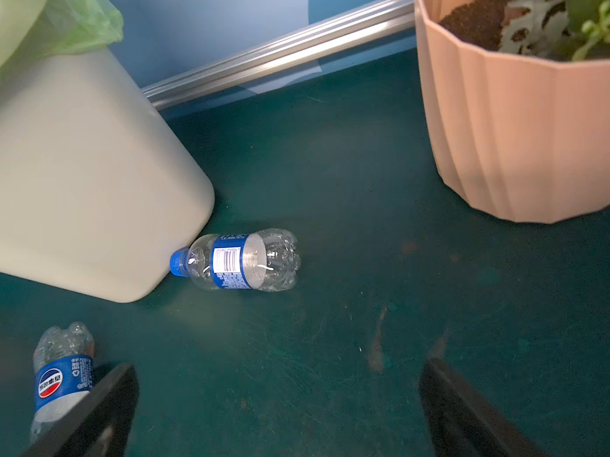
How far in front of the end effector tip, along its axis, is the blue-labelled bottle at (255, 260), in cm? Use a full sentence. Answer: For the fingertips to be even with the blue-labelled bottle at (255, 260), the arm must advance 18.3 cm.
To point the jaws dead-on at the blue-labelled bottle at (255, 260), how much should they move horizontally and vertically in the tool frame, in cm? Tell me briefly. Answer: Move 1.1 cm left and 8.9 cm down.
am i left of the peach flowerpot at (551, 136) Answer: yes
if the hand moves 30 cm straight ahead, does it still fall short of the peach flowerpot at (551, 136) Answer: no
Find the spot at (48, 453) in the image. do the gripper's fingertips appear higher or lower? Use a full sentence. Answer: In the image, the gripper's fingertips appear higher than the spot at (48, 453).
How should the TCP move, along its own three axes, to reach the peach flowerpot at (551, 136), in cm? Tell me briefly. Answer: Move 16.4 cm right, 4.6 cm up and 10.4 cm forward.
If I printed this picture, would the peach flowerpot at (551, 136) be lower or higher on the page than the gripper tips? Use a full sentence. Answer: In the picture, the peach flowerpot at (551, 136) appears higher than the gripper tips.
